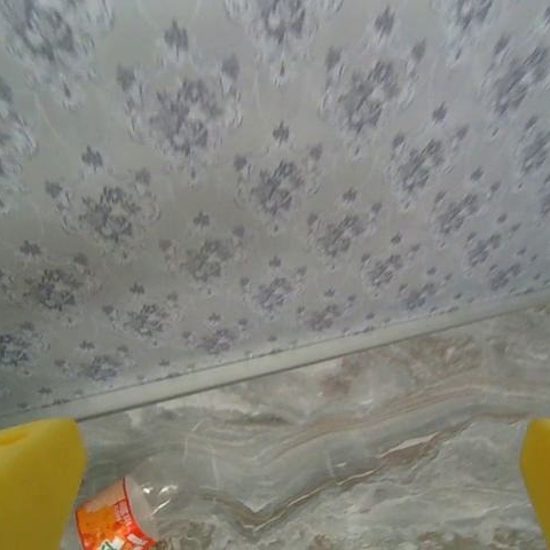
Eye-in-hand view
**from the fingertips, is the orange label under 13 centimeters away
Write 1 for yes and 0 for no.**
0

